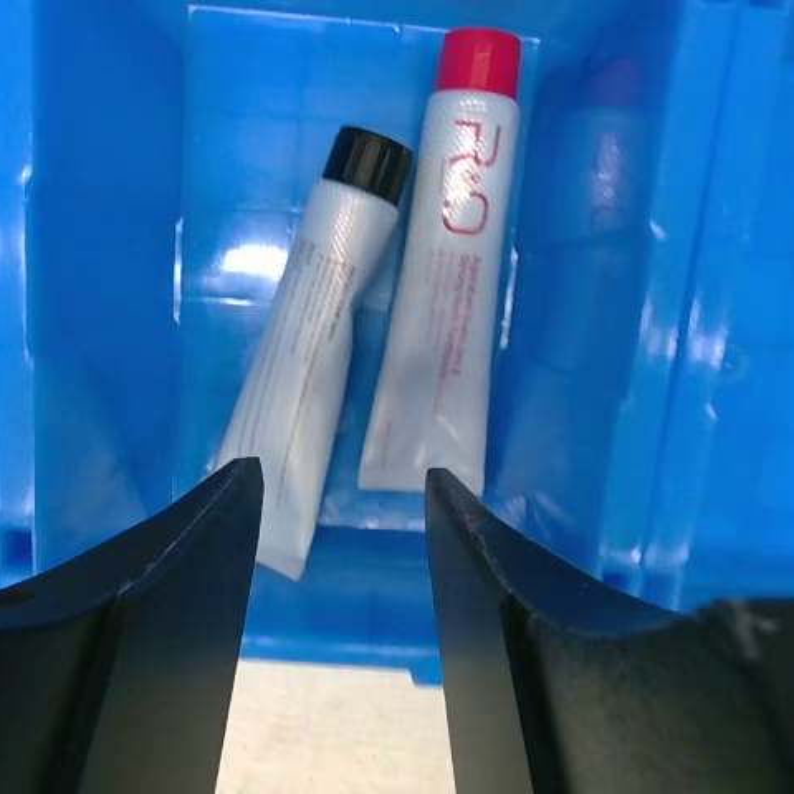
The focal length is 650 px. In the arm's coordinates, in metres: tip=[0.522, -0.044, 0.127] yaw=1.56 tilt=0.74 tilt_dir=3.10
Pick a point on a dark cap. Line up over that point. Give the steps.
Dark cap: at (368, 161)
Going straight down, the gripper lands at: (345, 415)
Gap right in the picture ≈ 0.007 m
Gap up in the picture ≈ 0.085 m
Picture right, in the arm's axes = (cos(yaw), sin(yaw)) = (cos(1.56), sin(1.56)) = (0.011, 1.000)
Picture up, in the arm's axes = (-sin(yaw), cos(yaw)) = (-1.000, 0.011)
Move = gap right · picture right + gap up · picture up = 0.007 · (0.011, 1.000) + 0.085 · (-1.000, 0.011) = (-0.085, 0.008) m
Target = tip + move = (0.522, -0.044) + (-0.085, 0.008) = (0.437, -0.036) m
Distance to move = √((-0.085)² + 0.008²) = 0.085 m
Lined up before moving (within 0.02 m)? 0.085 ≥ 0.02, so no
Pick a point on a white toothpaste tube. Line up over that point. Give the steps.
White toothpaste tube: at (283, 425)
Going straight down, the gripper lands at: (345, 415)
Gap right in the picture ≈ -0.021 m
Gap up in the picture ≈ -0.002 m
Picture right, in the arm's axes = (cos(yaw), sin(yaw)) = (cos(1.56), sin(1.56)) = (0.011, 1.000)
Picture up, in the arm's axes = (-sin(yaw), cos(yaw)) = (-1.000, 0.011)
Move = gap right · picture right + gap up · picture up = -0.021 · (0.011, 1.000) + (-0.002) · (-1.000, 0.011) = (0.002, -0.021) m
Target = tip + move = (0.522, -0.044) + (0.002, -0.021) = (0.524, -0.065) m
Distance to move = √(0.002² + (-0.021)²) = 0.021 m
Lined up before moving (within 0.02 m)? 0.021 ≥ 0.02, so no
